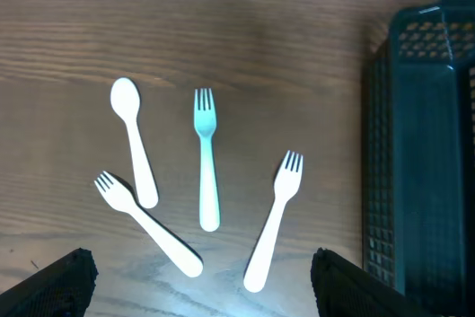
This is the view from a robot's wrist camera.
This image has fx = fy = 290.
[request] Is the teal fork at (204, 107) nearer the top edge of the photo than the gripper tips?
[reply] Yes.
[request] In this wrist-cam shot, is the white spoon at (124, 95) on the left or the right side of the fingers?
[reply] Left.
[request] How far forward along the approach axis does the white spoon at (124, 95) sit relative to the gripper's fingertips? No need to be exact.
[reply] ~28 cm.
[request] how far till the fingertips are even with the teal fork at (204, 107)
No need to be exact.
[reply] ~26 cm.
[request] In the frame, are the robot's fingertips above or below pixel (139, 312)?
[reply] Above.
